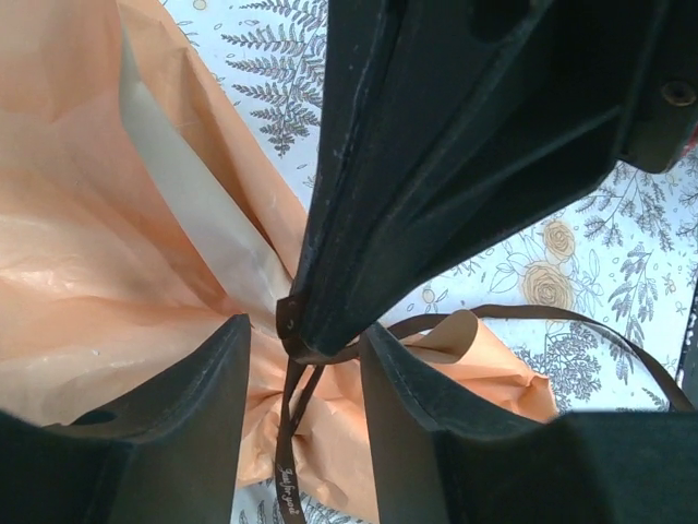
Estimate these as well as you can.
> How far from the camera would you say the surface at [235, 72] is? I need it in mm.
285 millimeters.
> Of the surface at [570, 194] and the surface at [389, 155], which lies nearer to the camera?
The surface at [389, 155].
> Could you estimate how far the surface at [615, 38] is from the camera? I need it in mm.
81 millimeters.
> Looking at this photo, is the surface at [578, 277] or the surface at [659, 436] farther from where the picture was taken?
The surface at [578, 277].
> the depth at the surface at [590, 320]? I need it in mm.
306 millimeters.
